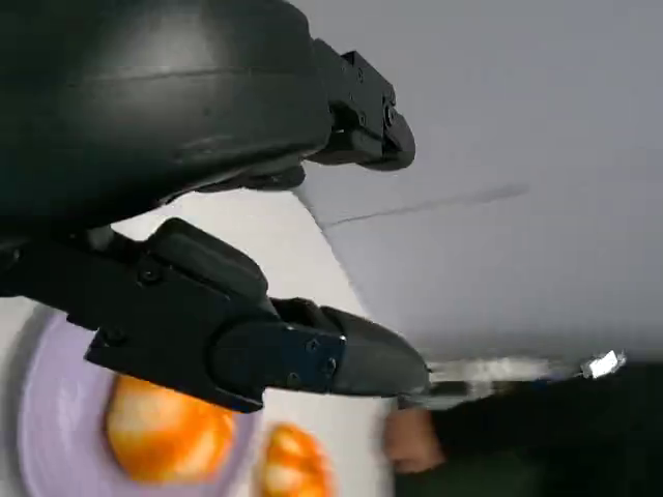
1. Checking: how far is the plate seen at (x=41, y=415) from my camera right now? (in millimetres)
210mm.
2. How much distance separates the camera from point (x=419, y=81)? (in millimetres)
364mm.
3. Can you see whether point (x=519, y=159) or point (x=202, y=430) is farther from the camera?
Point (x=519, y=159).
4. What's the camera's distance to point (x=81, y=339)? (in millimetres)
236mm.
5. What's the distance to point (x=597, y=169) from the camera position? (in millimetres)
386mm.
